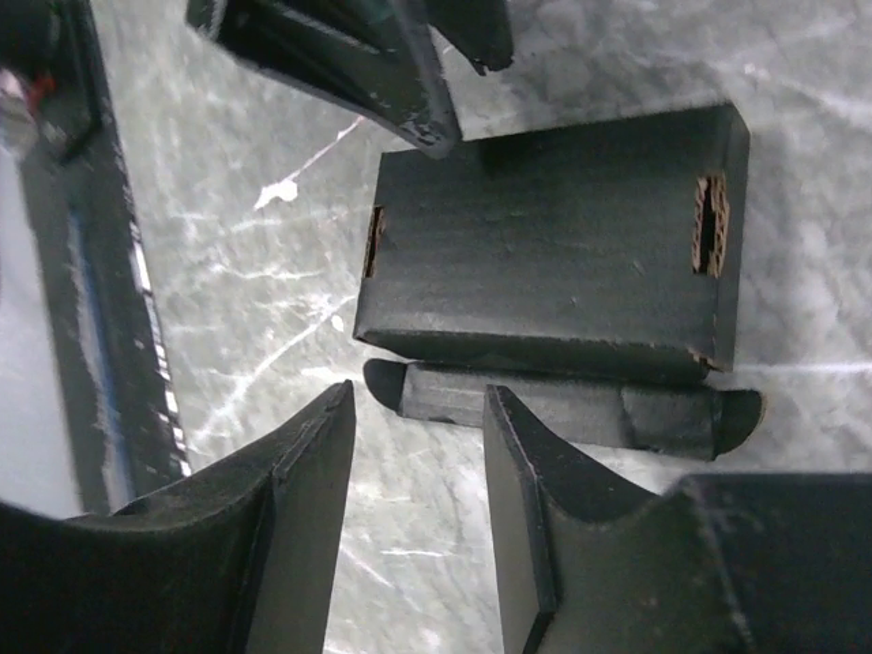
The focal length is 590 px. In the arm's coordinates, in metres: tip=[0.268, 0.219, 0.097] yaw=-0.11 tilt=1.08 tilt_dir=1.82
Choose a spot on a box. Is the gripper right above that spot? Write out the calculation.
Box: pixel (553, 255)
Spot straight below the gripper: (554, 394)
Error right in the image ≈ 0.013 m
Error up in the image ≈ 0.046 m
Image right, in the arm's axes = (cos(yaw), sin(yaw)) = (cos(-0.11), sin(-0.11)) = (0.994, -0.110)
Image up, in the arm's axes = (-sin(yaw), cos(yaw)) = (0.110, 0.994)
Move = error right * image right + error up * image up = 0.013 * (0.994, -0.110) + 0.046 * (0.110, 0.994) = (0.018, 0.044) m
New position = tip + move = (0.268, 0.219) + (0.018, 0.044) = (0.286, 0.263) m
Distance to move = sqrt(0.018^2 + 0.044^2) = 0.048 m
Lined up (within 0.02 m)? 0.048 >= 0.02, so no
